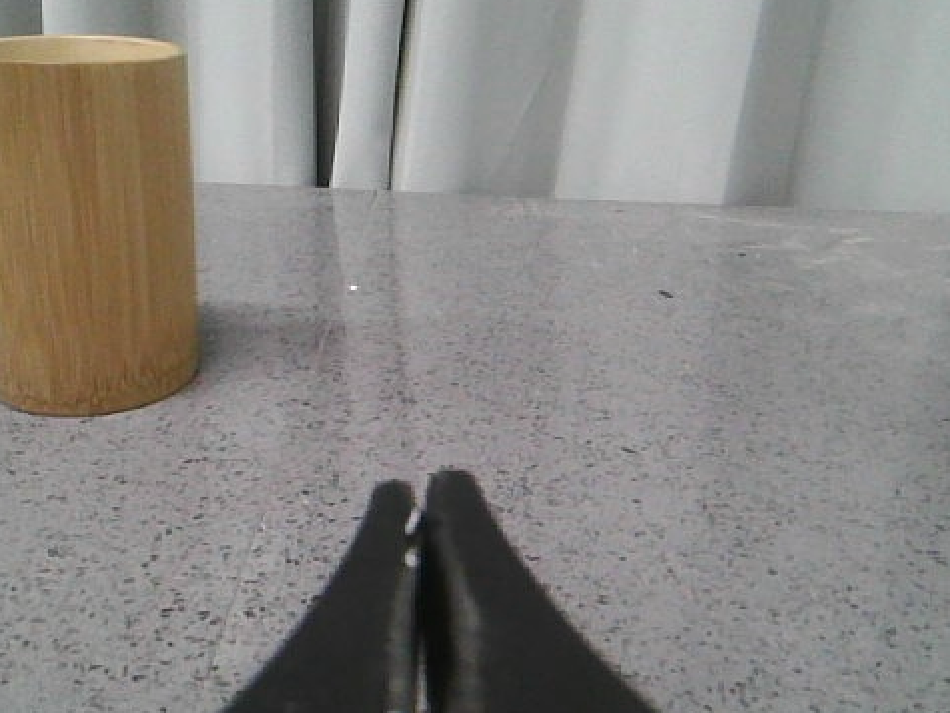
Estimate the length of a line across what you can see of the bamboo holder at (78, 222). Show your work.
Actual size ≈ 14.8 cm
Edge pixels: (64, 35), (90, 416)
Size in pixels = √((90 - 64)² + (416 - 35)²) = 382 px
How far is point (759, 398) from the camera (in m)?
0.400
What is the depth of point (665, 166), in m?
0.700
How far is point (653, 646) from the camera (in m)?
0.258
